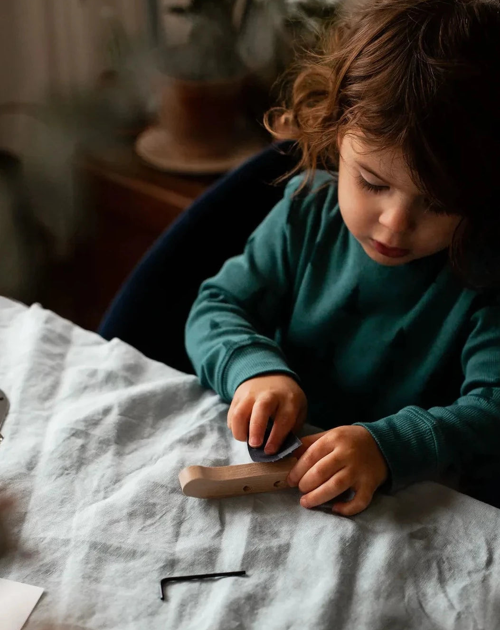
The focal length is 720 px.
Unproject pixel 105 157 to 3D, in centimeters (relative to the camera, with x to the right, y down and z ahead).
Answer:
(-34, -37, 167)

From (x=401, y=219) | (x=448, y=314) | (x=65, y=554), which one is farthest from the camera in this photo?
(x=448, y=314)

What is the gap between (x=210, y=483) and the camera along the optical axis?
587 mm

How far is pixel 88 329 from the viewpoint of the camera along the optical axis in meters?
1.87

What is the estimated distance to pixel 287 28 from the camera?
1.47 meters

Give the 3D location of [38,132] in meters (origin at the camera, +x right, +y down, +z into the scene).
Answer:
(-0.49, -0.42, 1.66)

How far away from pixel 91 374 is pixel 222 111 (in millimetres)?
905

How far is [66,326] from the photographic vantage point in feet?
2.55

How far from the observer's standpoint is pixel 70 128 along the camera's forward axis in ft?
5.56

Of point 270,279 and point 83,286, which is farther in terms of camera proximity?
point 83,286

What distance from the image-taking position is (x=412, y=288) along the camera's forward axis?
0.85m

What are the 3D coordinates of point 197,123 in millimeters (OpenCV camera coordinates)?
(-108, -395, 1485)

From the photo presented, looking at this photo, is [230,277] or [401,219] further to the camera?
[230,277]

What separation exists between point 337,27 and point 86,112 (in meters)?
0.99

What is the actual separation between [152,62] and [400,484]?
118 cm

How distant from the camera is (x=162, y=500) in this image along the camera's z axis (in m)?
0.59

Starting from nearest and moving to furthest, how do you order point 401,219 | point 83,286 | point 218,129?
point 401,219
point 218,129
point 83,286

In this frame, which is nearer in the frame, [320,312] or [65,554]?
[65,554]

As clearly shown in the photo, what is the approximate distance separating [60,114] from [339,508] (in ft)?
4.42

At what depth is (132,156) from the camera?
165cm

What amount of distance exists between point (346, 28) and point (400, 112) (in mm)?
219

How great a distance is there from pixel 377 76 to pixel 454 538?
1.37ft

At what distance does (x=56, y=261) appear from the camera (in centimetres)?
181
